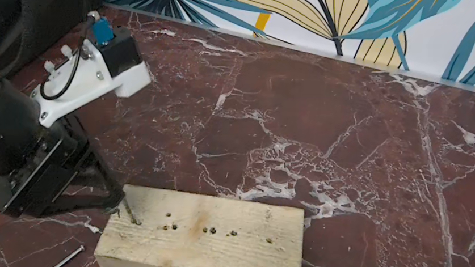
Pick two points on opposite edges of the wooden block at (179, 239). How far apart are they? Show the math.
Actual size ≈ 19.9 cm
Opposite edges: (106, 227), (300, 259)
Size in pixels = sqrt((300 - 106)^2 + (259 - 227)^2) = 197 px
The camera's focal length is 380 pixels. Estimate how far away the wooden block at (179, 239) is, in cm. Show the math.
Distance from the camera = focal length * actual size / size in pixels = 380 * 19.9 / 197 = 38.4 cm
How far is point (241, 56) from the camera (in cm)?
66.6
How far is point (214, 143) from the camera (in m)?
0.525
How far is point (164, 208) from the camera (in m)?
0.409
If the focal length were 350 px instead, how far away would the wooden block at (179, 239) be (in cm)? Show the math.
Distance from the camera = focal length * actual size / size in pixels = 350 * 19.9 / 197 = 35.4 cm
